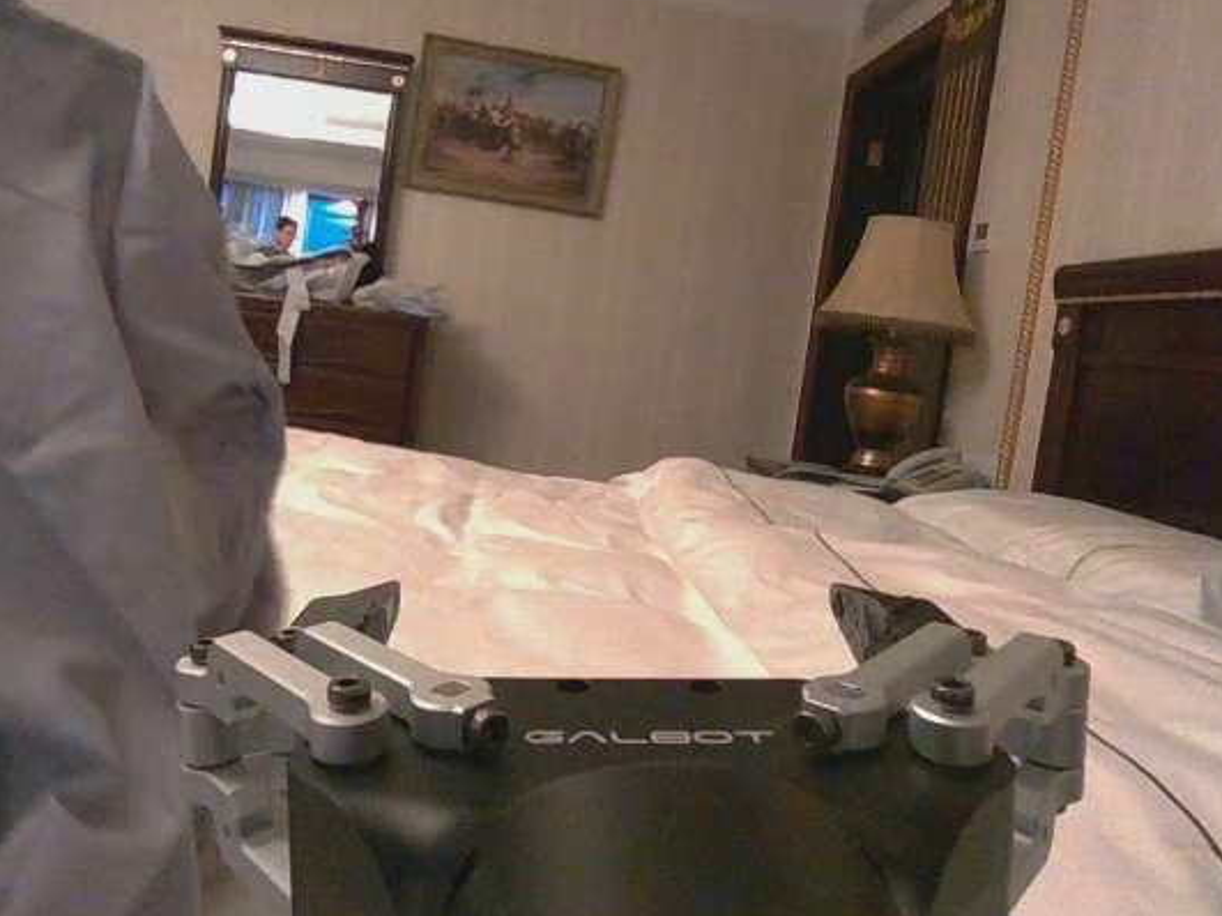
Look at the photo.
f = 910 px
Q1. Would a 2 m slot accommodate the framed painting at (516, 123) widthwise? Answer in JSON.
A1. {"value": true}

